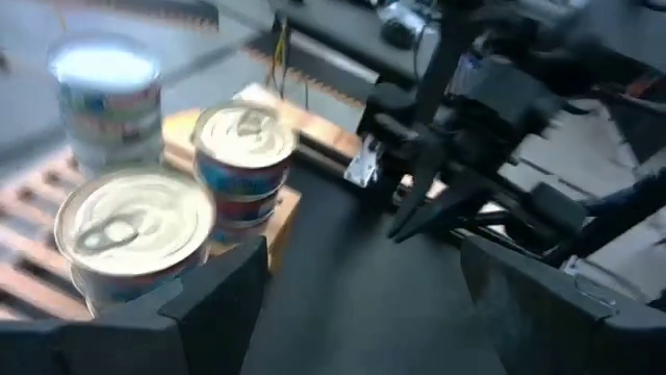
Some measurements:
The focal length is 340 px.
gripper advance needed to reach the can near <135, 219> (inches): 4
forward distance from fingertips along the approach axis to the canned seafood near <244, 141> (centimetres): 19
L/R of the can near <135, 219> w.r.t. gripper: left
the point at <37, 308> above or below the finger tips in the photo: below
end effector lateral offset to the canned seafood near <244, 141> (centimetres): left: 9
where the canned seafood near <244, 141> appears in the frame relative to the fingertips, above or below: above
